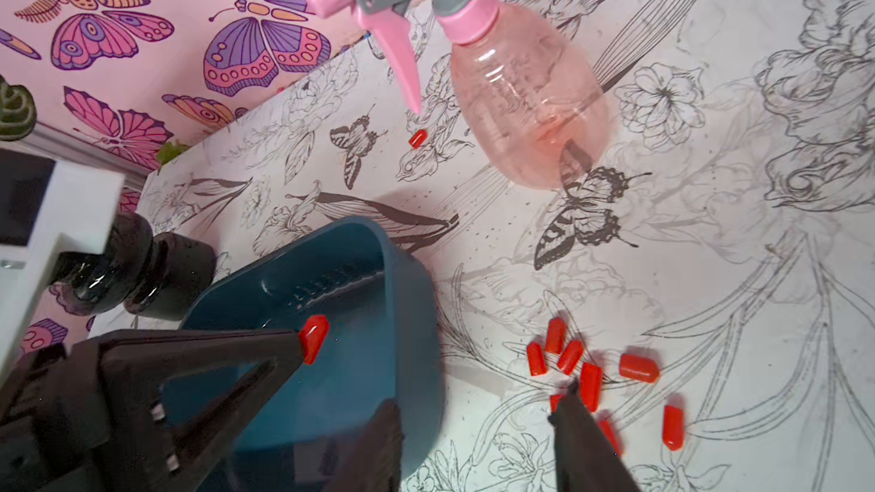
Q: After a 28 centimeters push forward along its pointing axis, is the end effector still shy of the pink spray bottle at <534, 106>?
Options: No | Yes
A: No
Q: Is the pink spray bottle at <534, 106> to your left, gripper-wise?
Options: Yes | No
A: No
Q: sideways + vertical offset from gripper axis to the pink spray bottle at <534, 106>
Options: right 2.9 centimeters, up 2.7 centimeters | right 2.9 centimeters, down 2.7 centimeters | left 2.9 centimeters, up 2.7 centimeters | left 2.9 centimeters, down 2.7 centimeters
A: right 2.9 centimeters, up 2.7 centimeters
